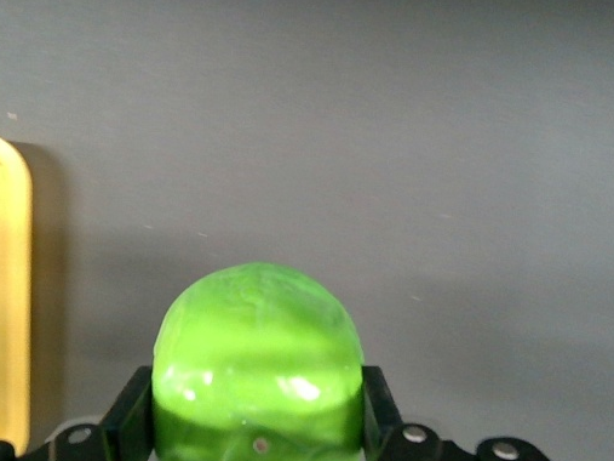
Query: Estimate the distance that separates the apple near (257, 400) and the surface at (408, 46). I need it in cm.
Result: 27.5 cm.
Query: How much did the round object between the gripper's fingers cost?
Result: Can't tell from the photo.
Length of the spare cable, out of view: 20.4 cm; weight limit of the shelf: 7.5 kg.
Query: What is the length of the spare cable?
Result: 20.4 cm
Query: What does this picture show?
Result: A shiny, bright green rounded object sits between black gripper fingers against a plain grey surface, with part of a yellow object at the left edge.
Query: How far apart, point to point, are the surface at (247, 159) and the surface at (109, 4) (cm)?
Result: 15.0 cm.
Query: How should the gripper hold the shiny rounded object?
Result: Gently but firmly, on opposite sides.
